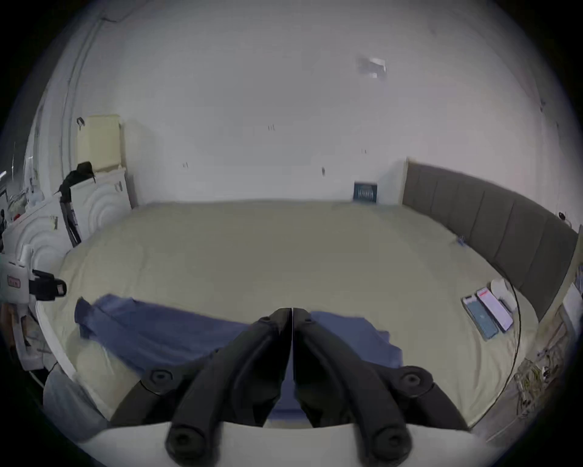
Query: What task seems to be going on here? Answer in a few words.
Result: Handling or folding a blue cloth
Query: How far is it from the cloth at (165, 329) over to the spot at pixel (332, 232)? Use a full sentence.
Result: In the real scene, the cloth at (165, 329) and the spot at pixel (332, 232) are separated by 58.2 centimetres, point to point.
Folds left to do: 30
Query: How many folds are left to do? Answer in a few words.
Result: 30 folds
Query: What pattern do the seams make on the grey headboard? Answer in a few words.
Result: Vertical panels
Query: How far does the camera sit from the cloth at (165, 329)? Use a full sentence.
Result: The depth of the cloth at (165, 329) is 23.8 centimetres.
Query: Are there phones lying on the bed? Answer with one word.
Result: Yes
